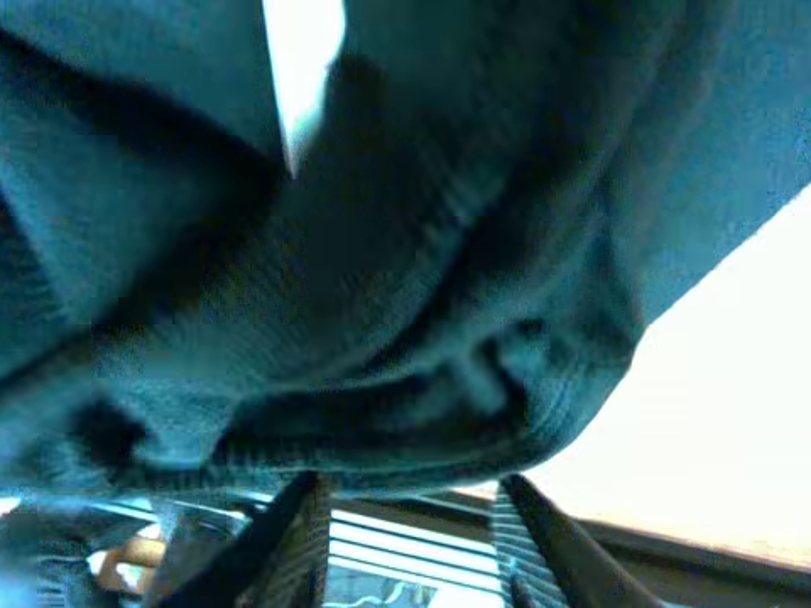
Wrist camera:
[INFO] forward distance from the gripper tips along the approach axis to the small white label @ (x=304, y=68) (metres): 0.04
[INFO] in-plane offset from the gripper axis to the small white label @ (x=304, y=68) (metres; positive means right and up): -0.02, 0.07
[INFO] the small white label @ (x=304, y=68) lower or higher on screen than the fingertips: higher
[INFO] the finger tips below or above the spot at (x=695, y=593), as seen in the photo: above
